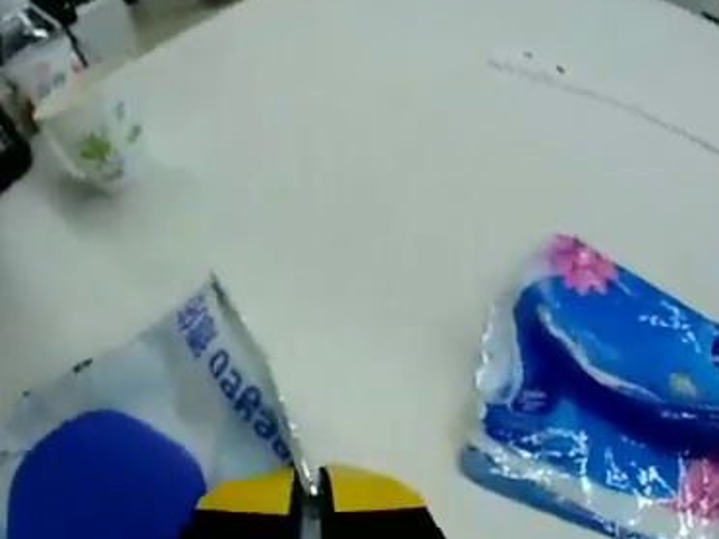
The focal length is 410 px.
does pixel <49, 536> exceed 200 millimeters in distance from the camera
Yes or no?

No.

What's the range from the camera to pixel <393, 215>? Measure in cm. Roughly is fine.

The camera is separated from pixel <393, 215> by 20 centimeters.

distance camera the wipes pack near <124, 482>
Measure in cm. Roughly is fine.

Looking through the camera, the wipes pack near <124, 482> is about 12 centimeters away.

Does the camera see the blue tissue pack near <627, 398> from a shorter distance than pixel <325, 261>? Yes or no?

Yes.

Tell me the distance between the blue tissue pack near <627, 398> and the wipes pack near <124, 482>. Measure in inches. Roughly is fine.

The blue tissue pack near <627, 398> and the wipes pack near <124, 482> sit about 7 inches from each other.

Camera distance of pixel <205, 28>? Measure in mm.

Pixel <205, 28> lies at roughly 485 millimeters from the camera.

